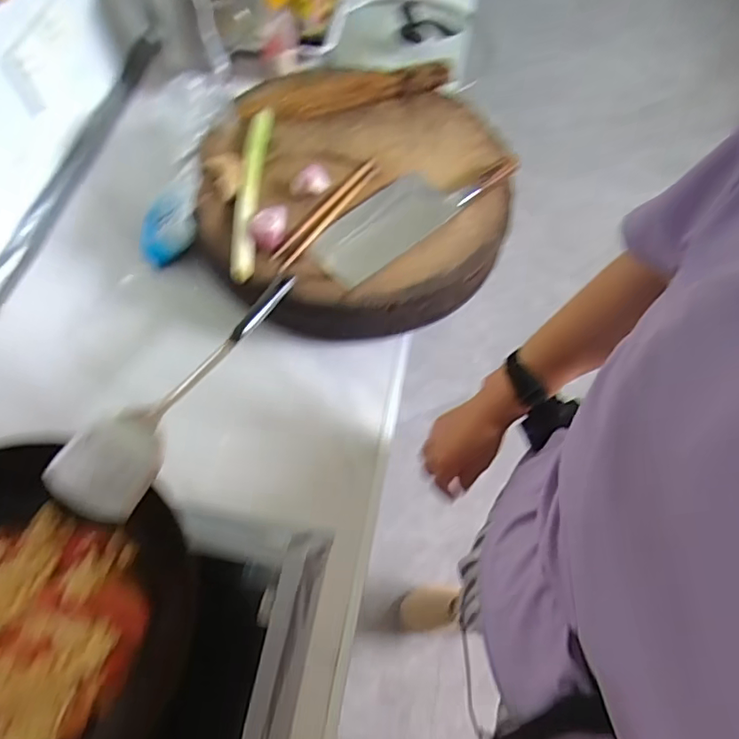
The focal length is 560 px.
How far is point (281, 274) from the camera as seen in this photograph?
74.7 cm

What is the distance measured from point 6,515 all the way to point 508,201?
73.1 cm

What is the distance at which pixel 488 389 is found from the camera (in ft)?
1.987

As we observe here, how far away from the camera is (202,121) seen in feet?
2.904

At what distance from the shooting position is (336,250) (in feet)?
2.524

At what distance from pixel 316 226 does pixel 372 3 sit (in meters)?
0.749

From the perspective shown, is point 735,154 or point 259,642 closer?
point 735,154

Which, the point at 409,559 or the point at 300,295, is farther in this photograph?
the point at 409,559

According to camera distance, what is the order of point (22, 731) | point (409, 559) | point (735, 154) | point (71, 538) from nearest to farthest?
point (735, 154) → point (22, 731) → point (71, 538) → point (409, 559)

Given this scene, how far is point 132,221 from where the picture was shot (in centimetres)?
95.0

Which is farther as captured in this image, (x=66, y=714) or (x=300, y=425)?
(x=300, y=425)

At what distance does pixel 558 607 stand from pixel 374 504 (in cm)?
39.1

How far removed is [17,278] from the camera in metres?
0.844

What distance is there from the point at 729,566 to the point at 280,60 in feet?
3.791

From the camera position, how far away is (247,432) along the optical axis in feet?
2.324

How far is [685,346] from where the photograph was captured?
10.30 inches

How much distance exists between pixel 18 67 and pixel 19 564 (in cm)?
70.5

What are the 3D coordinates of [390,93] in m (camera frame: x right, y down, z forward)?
(0.034, -0.448, 0.911)

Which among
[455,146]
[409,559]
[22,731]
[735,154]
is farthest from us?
[409,559]

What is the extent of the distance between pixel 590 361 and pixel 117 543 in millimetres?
517

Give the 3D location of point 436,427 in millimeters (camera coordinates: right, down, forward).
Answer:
(80, 69, 668)

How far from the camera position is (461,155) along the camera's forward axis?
86.2cm

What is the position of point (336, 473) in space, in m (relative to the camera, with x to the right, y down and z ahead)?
(-0.044, 0.139, 0.745)
